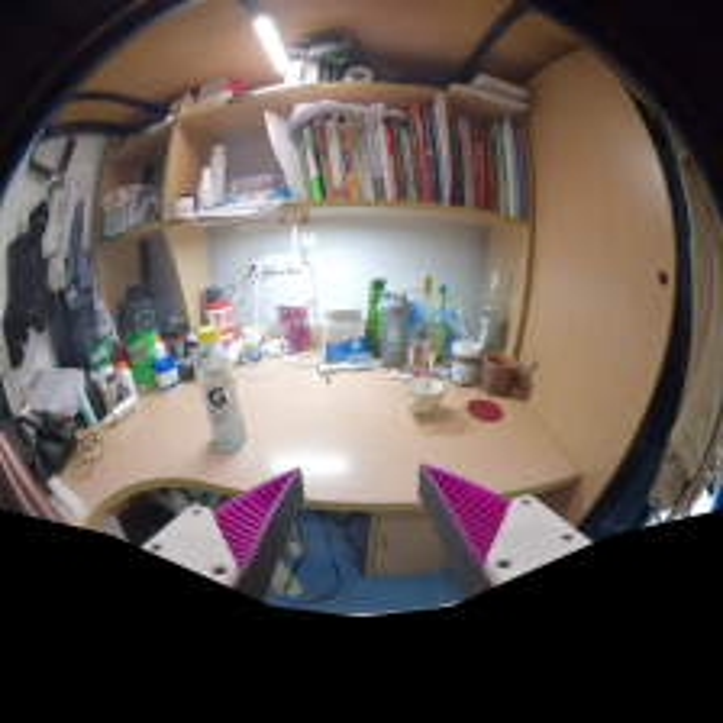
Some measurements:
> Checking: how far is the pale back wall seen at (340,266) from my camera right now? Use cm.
99.5
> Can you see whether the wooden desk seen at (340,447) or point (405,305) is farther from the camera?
point (405,305)
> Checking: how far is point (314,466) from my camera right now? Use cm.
47.5
